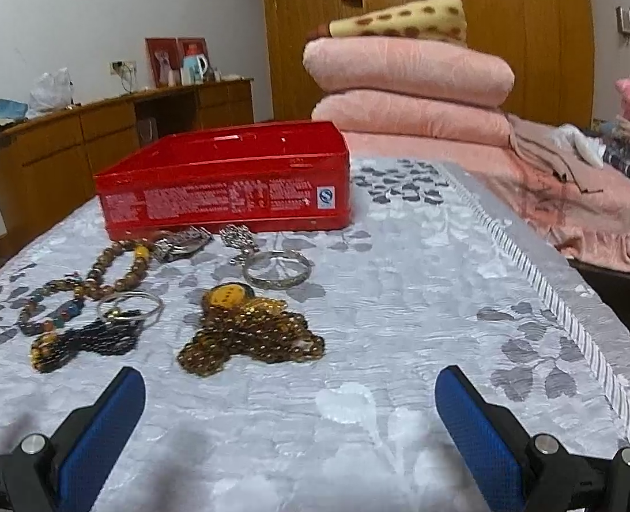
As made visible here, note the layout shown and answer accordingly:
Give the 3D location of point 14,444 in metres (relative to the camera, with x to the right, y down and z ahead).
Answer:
(-0.146, 0.091, 0.107)

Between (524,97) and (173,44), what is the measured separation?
122.15 inches

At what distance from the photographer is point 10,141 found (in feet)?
3.493

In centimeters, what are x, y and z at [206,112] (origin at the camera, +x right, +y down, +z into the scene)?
(-74.4, -102.0, 226.9)

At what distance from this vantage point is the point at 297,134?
48.5 centimetres

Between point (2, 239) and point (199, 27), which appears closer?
point (2, 239)

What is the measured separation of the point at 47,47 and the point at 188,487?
2.361 meters

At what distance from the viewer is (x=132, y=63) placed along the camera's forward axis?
2.017m

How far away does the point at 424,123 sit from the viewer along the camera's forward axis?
37.65 inches

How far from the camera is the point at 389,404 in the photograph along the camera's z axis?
145 millimetres

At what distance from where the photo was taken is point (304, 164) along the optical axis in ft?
0.938

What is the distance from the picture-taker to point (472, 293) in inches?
8.67

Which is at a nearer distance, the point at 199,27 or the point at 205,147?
the point at 205,147

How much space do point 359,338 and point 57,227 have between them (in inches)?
15.65

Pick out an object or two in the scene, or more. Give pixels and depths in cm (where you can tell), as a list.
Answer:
- silver bangle (278, 267)
- red tin box (226, 180): 29.0 cm
- pale grey quilt (404, 298): 21.9 cm

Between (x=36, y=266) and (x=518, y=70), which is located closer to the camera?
(x=36, y=266)

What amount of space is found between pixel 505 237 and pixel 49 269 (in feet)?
1.401

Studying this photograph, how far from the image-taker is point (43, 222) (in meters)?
1.274
